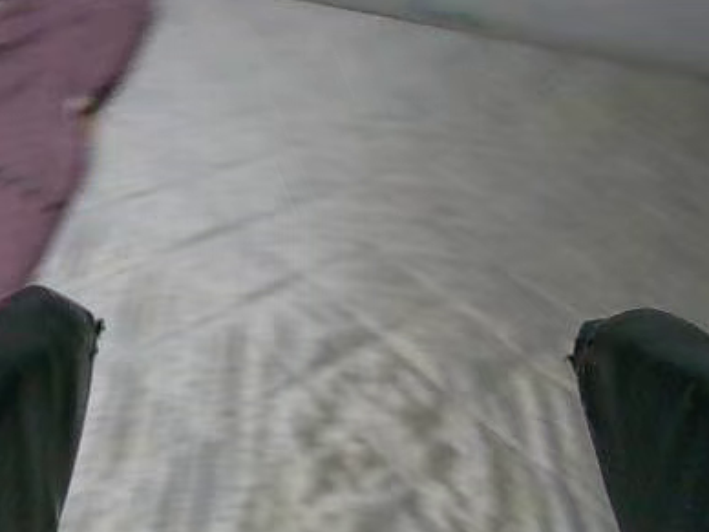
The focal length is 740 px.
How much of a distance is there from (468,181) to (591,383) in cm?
80.2

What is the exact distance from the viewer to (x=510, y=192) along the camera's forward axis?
89.5 centimetres

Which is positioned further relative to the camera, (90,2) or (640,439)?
(90,2)

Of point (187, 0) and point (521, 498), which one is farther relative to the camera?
point (187, 0)

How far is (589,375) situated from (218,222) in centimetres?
64.6

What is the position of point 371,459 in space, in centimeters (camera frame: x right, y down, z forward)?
(1.2, 14.2, 54.4)

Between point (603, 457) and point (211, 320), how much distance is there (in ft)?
1.771

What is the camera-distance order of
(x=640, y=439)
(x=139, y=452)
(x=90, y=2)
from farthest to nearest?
(x=90, y=2) → (x=139, y=452) → (x=640, y=439)

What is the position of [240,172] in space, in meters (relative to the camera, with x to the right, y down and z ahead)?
(-0.124, -0.101, 0.801)

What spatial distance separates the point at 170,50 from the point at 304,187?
0.340 meters

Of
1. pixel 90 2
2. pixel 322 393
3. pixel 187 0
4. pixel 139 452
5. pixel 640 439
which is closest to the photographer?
pixel 640 439

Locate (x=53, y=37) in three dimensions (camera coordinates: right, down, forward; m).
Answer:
(-0.369, -0.281, 0.888)

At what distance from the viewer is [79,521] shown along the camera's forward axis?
451 millimetres

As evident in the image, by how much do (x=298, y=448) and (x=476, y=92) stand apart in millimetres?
711

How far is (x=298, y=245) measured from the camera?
72.3cm

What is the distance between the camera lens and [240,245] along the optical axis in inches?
27.67

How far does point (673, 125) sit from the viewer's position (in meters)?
1.154

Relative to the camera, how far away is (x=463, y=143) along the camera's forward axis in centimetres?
96.2

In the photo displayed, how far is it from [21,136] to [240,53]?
390 mm

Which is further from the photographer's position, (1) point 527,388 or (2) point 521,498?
(1) point 527,388

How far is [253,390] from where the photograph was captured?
56.9 centimetres

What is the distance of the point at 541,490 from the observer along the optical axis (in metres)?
0.559

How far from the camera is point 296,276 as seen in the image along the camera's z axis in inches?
26.97
